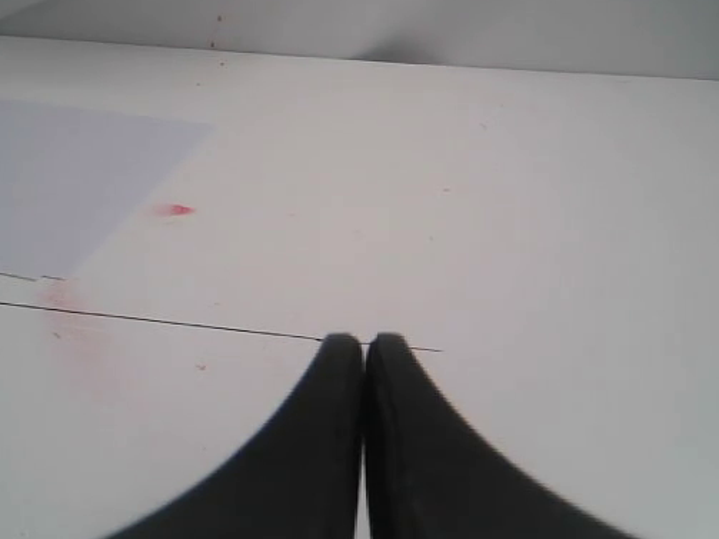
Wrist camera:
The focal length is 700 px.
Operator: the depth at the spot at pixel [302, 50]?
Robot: roughly 70.9 cm
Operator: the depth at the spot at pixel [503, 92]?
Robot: roughly 64.8 cm
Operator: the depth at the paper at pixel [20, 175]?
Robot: roughly 51.9 cm
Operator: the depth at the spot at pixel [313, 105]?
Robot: roughly 62.0 cm
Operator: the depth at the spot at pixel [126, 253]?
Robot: roughly 44.8 cm
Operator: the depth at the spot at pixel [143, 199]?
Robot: roughly 49.7 cm
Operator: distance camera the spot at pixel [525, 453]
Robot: roughly 33.4 cm
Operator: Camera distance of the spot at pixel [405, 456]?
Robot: roughly 7.9 cm
